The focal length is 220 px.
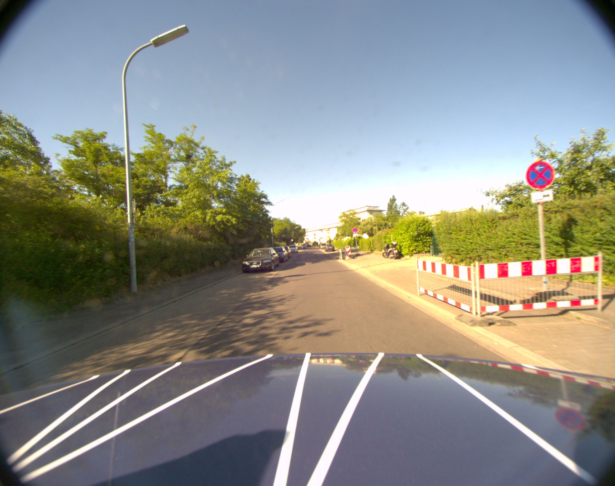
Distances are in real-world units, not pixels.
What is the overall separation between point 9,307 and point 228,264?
1176 centimetres

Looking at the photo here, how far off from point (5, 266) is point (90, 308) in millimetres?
2146

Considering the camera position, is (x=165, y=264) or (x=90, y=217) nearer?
(x=90, y=217)

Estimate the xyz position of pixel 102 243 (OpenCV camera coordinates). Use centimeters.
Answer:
(-659, -6, 690)

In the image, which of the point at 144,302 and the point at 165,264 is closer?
the point at 144,302

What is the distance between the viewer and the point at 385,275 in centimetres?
954

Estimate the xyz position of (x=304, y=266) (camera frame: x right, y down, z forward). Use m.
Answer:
(-0.31, 1.56, 16.11)

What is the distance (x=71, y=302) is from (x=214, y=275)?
6.78 meters

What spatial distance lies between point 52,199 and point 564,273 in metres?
12.3

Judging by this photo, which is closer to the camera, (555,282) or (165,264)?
(555,282)

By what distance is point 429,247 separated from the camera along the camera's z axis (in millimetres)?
14801

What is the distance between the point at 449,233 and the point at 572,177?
421cm

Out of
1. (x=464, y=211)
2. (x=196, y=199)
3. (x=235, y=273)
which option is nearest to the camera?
(x=464, y=211)

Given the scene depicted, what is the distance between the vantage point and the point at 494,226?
7.89 m

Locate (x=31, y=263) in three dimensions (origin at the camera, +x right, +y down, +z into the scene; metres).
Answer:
(-6.33, 0.40, 4.94)

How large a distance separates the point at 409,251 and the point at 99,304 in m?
15.8

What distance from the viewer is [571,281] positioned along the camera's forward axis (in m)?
5.61

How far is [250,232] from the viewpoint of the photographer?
20.8 metres

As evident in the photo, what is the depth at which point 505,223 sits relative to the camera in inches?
291

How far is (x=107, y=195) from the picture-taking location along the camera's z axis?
15698mm

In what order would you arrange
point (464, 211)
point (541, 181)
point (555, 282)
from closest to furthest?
1. point (541, 181)
2. point (555, 282)
3. point (464, 211)

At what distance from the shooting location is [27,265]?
15.8ft

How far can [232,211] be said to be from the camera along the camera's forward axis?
56.4ft
